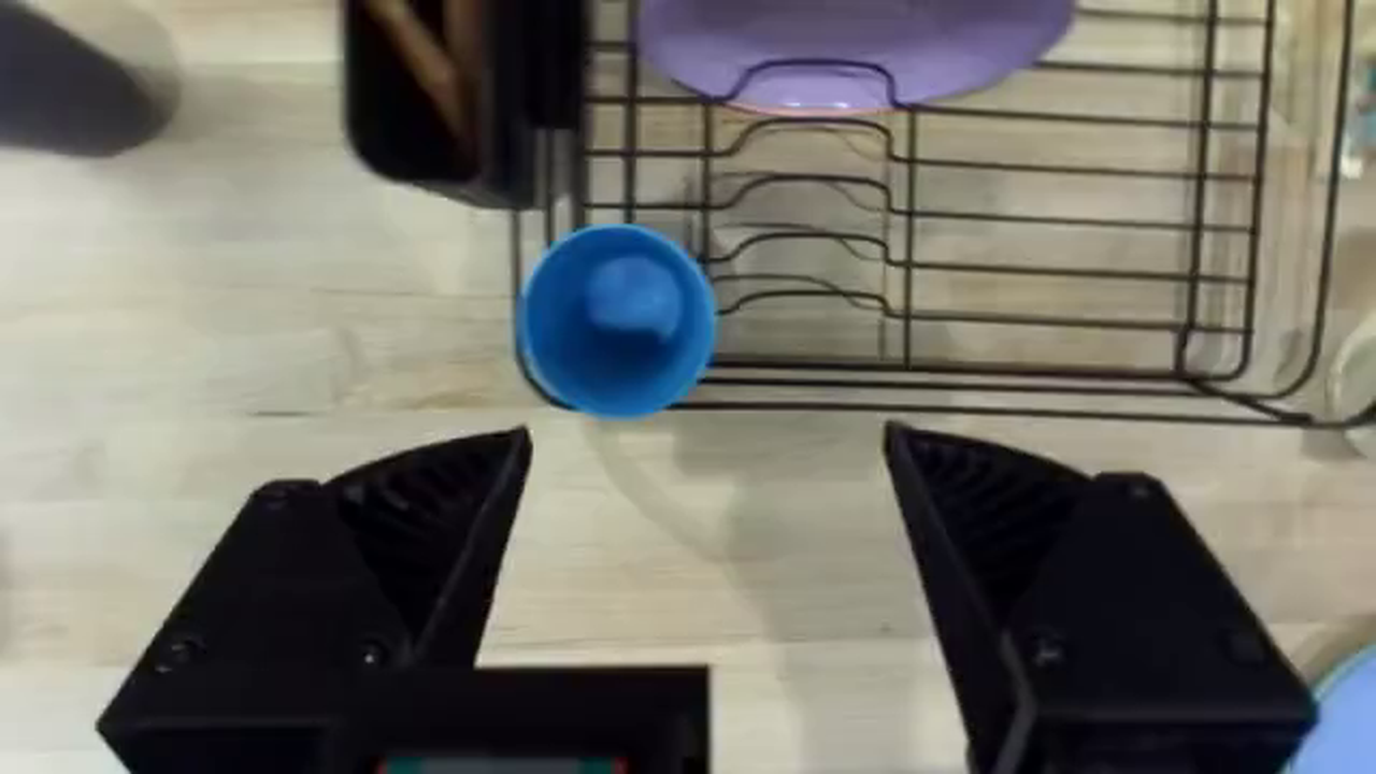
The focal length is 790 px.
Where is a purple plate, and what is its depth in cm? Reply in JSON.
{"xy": [949, 46], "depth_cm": 36.7}
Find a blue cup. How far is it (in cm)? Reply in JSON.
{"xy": [618, 304], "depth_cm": 37.0}
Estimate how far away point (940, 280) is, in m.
0.436
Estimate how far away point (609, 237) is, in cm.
31.7
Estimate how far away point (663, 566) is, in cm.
43.9
